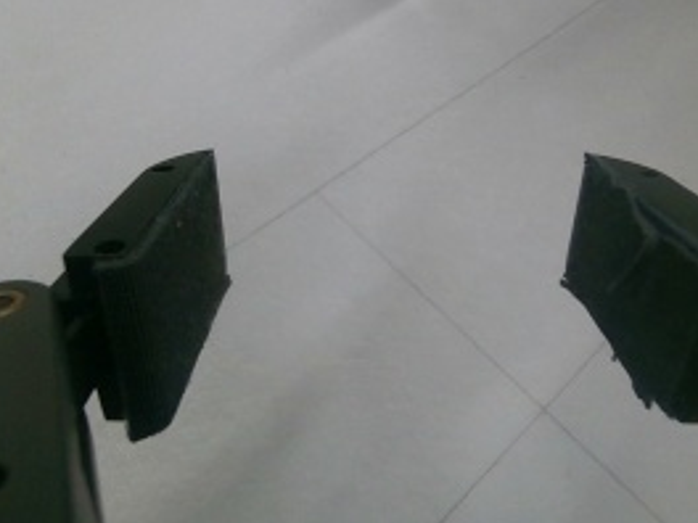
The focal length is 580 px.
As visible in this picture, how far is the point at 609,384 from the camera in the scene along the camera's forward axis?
15.4 centimetres

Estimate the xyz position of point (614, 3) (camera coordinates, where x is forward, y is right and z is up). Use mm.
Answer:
(238, 113, 110)

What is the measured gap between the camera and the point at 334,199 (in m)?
0.18

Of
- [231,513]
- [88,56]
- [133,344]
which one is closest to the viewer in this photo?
[133,344]

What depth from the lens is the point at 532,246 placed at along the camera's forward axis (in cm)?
17.5

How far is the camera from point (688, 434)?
14.8 cm

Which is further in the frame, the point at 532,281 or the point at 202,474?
the point at 532,281

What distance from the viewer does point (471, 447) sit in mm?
145

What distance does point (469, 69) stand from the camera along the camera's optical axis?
0.21m

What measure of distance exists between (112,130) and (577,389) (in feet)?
0.54

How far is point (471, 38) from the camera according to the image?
22.3cm

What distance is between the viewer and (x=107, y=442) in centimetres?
14.2

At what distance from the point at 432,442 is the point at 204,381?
0.06 metres

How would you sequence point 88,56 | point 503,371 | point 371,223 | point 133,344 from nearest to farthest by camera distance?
point 133,344 → point 503,371 → point 371,223 → point 88,56

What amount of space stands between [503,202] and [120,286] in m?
0.14

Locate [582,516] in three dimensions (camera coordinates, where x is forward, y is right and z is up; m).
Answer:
(0.137, 0.056, -0.061)

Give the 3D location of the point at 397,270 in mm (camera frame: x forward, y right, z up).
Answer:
(169, 15, -3)

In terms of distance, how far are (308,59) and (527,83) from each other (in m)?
0.08

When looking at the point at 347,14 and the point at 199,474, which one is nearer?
the point at 199,474

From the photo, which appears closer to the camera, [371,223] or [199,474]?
[199,474]

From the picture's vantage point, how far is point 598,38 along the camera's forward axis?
0.23 m

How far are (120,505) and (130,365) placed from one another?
0.07 metres

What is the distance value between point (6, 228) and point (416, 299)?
4.83 inches
